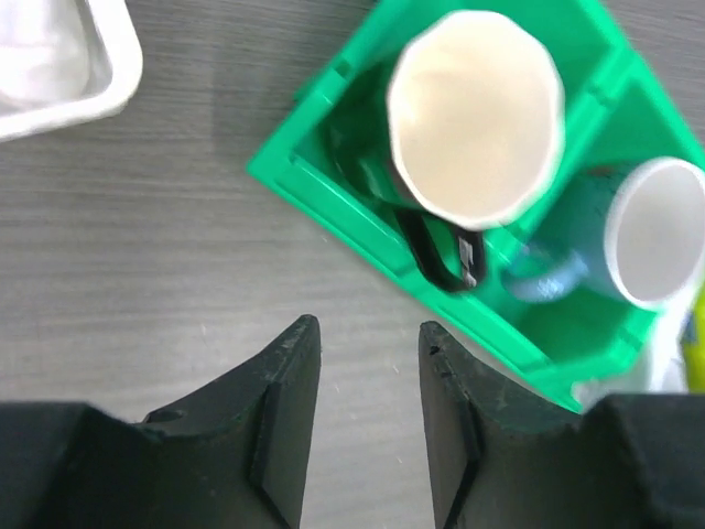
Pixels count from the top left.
(1) What's the depth to point (163, 175)?
[1] 10.2 inches
[2] 6.0 inches
Solution: [1] 10.2 inches
(2) What's the depth to the dark mug at pixel (476, 110)?
[1] 12.4 inches
[2] 8.2 inches
Solution: [2] 8.2 inches
(3) What's the depth to the blue mug at pixel (658, 231)?
[1] 10.3 inches
[2] 7.4 inches
[3] 14.5 inches
[4] 5.3 inches
Solution: [1] 10.3 inches
(4) What's the depth to point (61, 314)?
[1] 36.5 inches
[2] 10.0 inches
[3] 19.1 inches
Solution: [2] 10.0 inches
(5) What's the depth to point (63, 479)?
[1] 0.7 inches
[2] 1.3 inches
[3] 2.3 inches
Solution: [2] 1.3 inches
(6) What's the depth to point (655, 376)?
[1] 21.3 inches
[2] 11.6 inches
[3] 39.3 inches
Solution: [2] 11.6 inches
(7) What's the distance from my viewpoint to point (249, 187)?
[1] 10.9 inches
[2] 3.6 inches
[3] 6.3 inches
Solution: [1] 10.9 inches
(8) How far is point (128, 197) from me, looking through this camera?
[1] 10.1 inches
[2] 19.9 inches
Solution: [1] 10.1 inches
